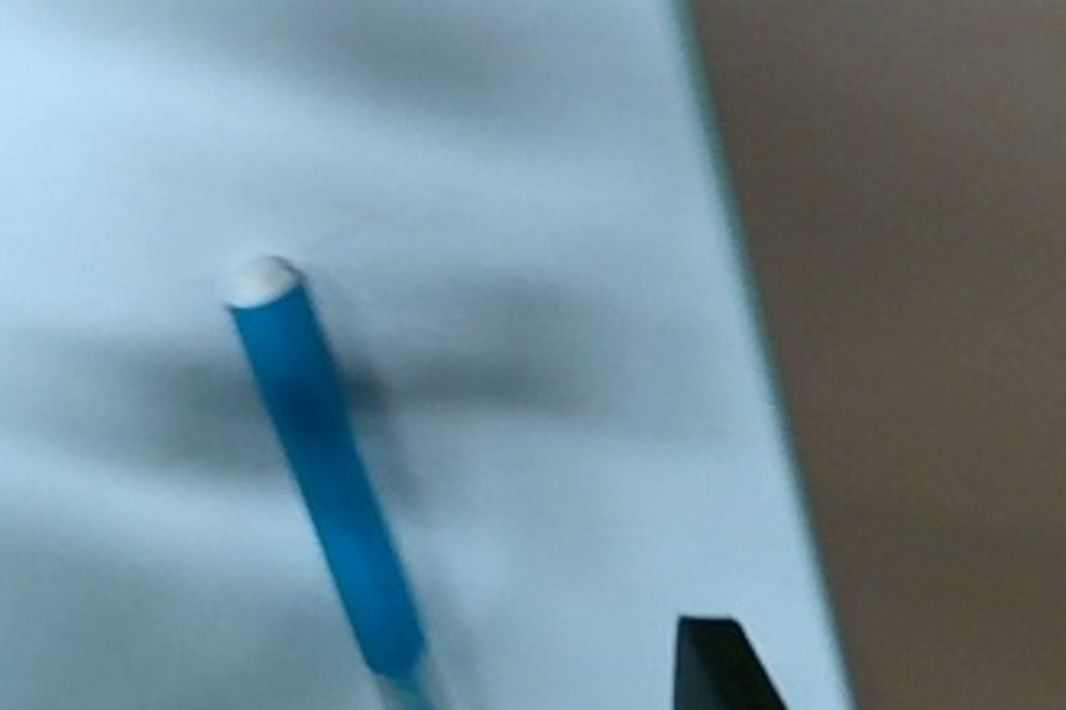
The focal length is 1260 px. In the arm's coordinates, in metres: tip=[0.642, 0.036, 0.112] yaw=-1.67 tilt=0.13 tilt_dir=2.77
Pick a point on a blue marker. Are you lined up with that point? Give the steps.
Blue marker: at (296, 371)
Spot straight below the gripper: (363, 339)
Offset right in the image ≈ -0.014 m
Offset up in the image ≈ -0.002 m
Image right, in the arm's axes = (cos(yaw), sin(yaw)) = (cos(-1.67), sin(-1.67)) = (-0.099, -0.995)
Image up, in the arm's axes = (-sin(yaw), cos(yaw)) = (0.995, -0.099)
Move = offset right × image right + offset up × image up = -0.014 × (-0.099, -0.995) + (-0.002) × (0.995, -0.099) = (-0.001, 0.014) m
Goal = tip + move = (0.642, 0.036) + (-0.001, 0.014) = (0.641, 0.050) m
Distance to move = √((-0.001)² + 0.014²) = 0.014 m
Lined up (within 0.02 m)? 0.014 < 0.02, so yes
